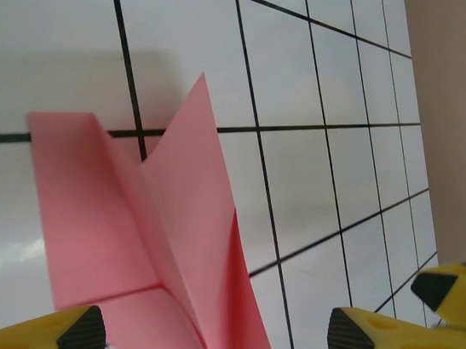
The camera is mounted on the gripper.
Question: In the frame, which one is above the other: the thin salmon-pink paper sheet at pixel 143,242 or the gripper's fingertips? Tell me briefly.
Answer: In the frame, the thin salmon-pink paper sheet at pixel 143,242 is above the gripper's fingertips.

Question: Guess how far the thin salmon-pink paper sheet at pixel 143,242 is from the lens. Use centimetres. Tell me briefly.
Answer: About 17.8 centimetres.

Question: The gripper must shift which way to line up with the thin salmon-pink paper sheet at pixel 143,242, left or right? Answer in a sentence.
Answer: For the thin salmon-pink paper sheet at pixel 143,242, it's left.

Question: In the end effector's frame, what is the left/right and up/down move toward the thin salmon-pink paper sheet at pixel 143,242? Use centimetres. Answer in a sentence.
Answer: Aligning the claw with the thin salmon-pink paper sheet at pixel 143,242 in the end effector's frame takes 3.8 centimetres to the left and 2.7 centimetres down.

